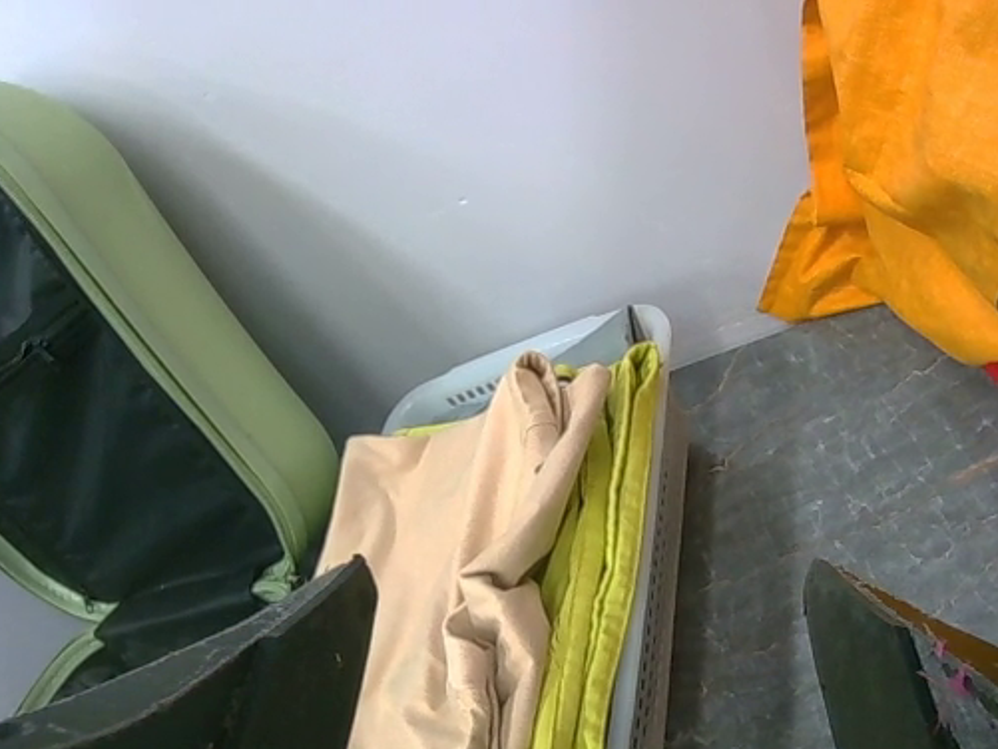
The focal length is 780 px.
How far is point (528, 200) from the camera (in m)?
0.551
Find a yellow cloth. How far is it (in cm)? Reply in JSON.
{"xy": [592, 570], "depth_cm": 40.0}
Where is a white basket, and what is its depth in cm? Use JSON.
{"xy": [636, 680], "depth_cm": 37.2}
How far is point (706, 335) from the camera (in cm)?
62.5
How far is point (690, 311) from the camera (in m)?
0.615
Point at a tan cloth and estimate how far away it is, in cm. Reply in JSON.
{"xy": [451, 512], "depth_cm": 49.5}
